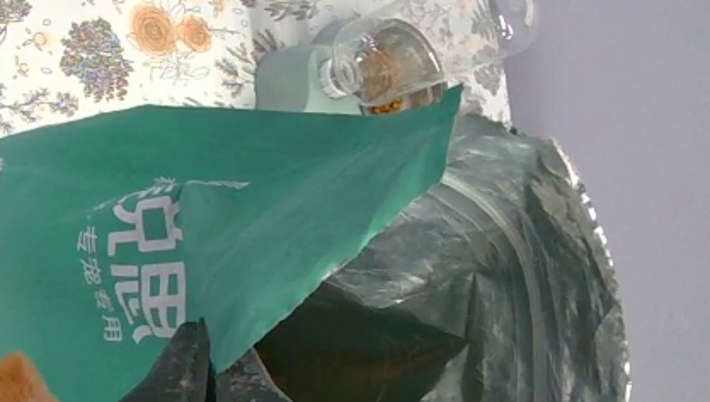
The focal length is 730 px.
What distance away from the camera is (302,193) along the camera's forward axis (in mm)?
156

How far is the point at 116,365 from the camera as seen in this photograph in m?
0.15

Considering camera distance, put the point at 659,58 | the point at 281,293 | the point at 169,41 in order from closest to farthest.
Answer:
the point at 281,293
the point at 169,41
the point at 659,58

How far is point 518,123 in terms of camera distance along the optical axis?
975 millimetres

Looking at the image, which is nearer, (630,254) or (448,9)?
(448,9)

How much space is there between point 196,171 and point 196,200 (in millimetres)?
13

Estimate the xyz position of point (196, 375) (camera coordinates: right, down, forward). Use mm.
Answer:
(-24, 26, 106)

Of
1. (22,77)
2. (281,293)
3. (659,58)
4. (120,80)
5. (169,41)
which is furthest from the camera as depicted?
(659,58)

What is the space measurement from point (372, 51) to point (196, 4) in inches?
5.84

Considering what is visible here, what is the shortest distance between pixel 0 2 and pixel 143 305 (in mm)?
410

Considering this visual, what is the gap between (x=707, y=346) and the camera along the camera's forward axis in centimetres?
84.3

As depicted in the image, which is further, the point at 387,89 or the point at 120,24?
the point at 387,89

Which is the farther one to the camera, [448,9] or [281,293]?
[448,9]

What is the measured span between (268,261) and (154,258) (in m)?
0.03

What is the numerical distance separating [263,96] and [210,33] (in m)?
0.07

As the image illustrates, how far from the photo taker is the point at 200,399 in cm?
9.7

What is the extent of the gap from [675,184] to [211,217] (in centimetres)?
79.6

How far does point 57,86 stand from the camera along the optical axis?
494mm

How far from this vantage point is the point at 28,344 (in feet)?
0.50

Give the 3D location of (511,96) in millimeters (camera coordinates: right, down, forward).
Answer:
(190, -130, 977)

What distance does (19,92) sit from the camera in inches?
18.55

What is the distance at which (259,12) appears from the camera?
650 millimetres

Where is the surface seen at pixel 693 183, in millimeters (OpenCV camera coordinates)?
(350, -17, 846)
